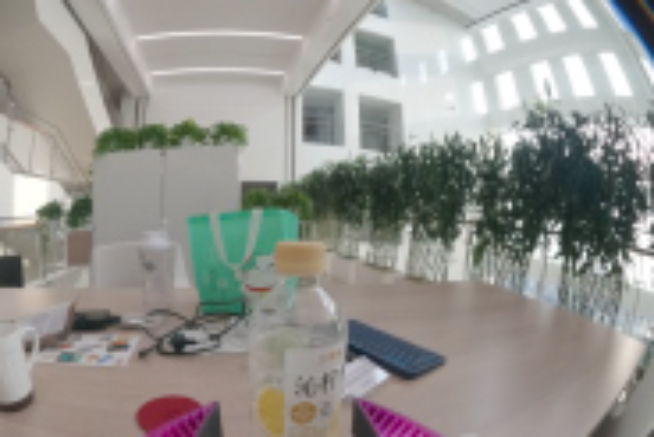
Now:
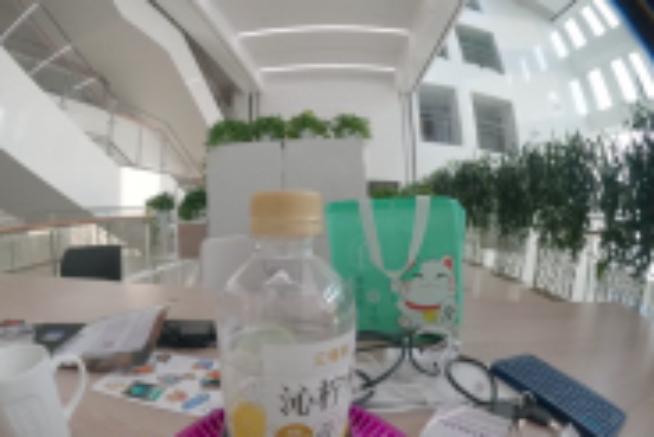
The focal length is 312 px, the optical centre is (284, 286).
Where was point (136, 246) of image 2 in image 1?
[26, 256]
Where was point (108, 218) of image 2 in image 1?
[2, 228]
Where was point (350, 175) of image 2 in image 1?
[224, 181]
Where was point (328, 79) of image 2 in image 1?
[215, 83]
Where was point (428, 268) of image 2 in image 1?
[261, 260]
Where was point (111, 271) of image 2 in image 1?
[14, 280]
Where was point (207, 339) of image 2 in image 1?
[106, 322]
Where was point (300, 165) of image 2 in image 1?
[178, 171]
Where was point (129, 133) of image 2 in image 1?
[24, 139]
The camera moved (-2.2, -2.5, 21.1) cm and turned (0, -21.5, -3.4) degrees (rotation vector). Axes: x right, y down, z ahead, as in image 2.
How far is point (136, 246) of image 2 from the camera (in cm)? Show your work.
Match in image 1: (26, 256)
Lens distortion: too large to triangulate
Estimated depth ≈ 476.9 cm
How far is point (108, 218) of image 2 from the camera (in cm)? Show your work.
Match in image 1: (2, 228)
Lens distortion: too large to triangulate
Estimated depth ≈ 406.9 cm
